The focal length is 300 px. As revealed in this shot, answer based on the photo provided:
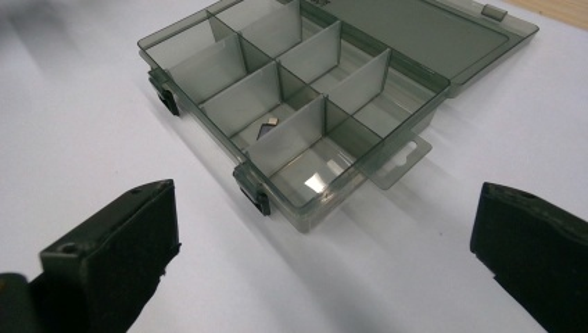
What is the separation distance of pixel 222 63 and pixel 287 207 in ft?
0.48

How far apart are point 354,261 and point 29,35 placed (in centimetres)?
42.3

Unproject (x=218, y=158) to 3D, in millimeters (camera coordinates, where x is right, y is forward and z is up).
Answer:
(-55, 222, 5)

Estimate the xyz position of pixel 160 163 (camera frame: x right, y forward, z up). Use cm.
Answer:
(-10.0, 22.5, 0.2)

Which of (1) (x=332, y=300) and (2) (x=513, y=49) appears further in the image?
(2) (x=513, y=49)

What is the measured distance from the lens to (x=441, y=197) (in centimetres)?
19.0

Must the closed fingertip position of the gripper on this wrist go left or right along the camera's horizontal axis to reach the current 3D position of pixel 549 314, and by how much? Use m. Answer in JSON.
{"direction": "right", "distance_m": 0.048}

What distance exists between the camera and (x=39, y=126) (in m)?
0.26

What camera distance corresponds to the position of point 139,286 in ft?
0.23

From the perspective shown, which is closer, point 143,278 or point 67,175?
point 143,278

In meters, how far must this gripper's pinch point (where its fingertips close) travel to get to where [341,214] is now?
0.08

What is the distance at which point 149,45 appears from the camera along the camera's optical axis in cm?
23.7

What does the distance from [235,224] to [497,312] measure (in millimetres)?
152

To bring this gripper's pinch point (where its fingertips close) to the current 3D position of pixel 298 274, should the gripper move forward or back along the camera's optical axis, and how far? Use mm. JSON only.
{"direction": "forward", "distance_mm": 60}

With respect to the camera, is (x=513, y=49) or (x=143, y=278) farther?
(x=513, y=49)

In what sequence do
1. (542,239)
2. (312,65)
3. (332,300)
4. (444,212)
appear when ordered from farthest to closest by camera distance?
(312,65) > (444,212) > (332,300) > (542,239)

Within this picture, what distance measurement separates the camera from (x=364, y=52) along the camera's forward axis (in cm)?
23.4

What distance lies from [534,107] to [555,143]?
0.110ft

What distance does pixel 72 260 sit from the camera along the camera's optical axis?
5.3 cm

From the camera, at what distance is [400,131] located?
0.570ft

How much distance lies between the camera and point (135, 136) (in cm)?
24.1

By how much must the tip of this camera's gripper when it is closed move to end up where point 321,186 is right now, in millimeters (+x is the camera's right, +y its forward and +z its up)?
(9, 88, -7)

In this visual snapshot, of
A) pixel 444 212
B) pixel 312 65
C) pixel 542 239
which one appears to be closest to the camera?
pixel 542 239

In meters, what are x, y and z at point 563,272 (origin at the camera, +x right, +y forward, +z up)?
(0.057, 0.063, -0.022)

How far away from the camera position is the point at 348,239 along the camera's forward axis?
18.1 cm

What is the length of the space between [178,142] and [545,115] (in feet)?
0.90

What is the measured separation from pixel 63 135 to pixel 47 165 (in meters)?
0.03
